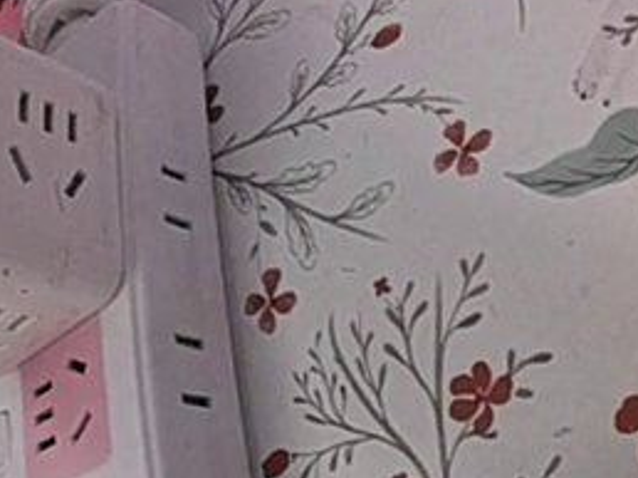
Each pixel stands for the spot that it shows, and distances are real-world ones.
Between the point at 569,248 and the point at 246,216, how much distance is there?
0.08 meters

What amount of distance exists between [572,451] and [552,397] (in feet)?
0.03

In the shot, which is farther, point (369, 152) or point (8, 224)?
point (369, 152)

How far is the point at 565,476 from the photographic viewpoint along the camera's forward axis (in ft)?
0.44

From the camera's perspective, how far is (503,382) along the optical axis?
146mm

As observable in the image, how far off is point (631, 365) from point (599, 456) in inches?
0.64

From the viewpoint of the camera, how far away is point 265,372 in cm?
18.2

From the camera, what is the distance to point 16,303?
0.16m

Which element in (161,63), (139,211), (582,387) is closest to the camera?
(582,387)

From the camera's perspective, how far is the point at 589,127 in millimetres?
149

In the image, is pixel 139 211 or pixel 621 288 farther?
pixel 139 211

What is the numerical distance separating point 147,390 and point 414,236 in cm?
6.1

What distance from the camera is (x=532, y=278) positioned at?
14.8cm

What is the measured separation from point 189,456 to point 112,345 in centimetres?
2.8

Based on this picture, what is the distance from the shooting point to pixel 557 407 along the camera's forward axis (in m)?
0.14

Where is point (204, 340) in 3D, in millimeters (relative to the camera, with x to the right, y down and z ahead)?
(-25, 21, 181)

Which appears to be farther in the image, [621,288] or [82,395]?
[82,395]

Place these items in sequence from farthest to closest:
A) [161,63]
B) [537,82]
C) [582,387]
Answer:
[161,63], [537,82], [582,387]

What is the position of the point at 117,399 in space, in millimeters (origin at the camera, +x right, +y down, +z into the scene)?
(-41, 31, 166)

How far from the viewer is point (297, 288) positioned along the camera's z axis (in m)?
0.18

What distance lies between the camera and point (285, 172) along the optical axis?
0.20 metres

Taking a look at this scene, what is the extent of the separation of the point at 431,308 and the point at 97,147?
0.08 meters

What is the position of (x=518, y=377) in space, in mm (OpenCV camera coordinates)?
(35, 24, 144)
